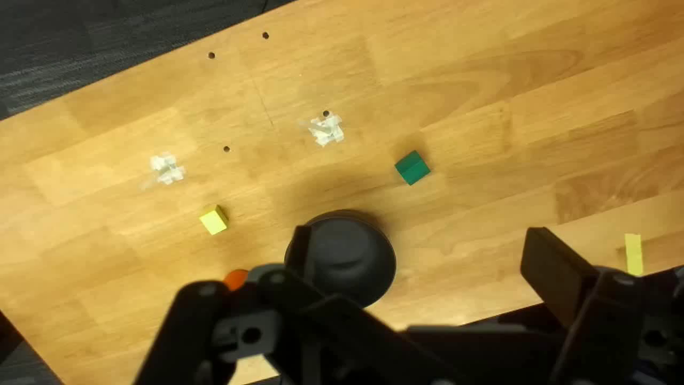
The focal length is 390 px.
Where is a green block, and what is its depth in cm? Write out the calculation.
Location: (412, 167)
Opposite edges: (404, 157), (420, 178)
Size in pixels = √((420 − 404)² + (178 − 157)²) = 26 px
Actual size ≈ 3.8 cm
Depth = focal length × actual size / size in pixels = 390 × 3.8 / 26 = 57.0 cm
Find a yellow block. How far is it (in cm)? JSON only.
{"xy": [215, 221], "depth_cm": 60.7}
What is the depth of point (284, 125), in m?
0.576
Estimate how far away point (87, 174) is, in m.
0.609
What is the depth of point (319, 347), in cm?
9.4
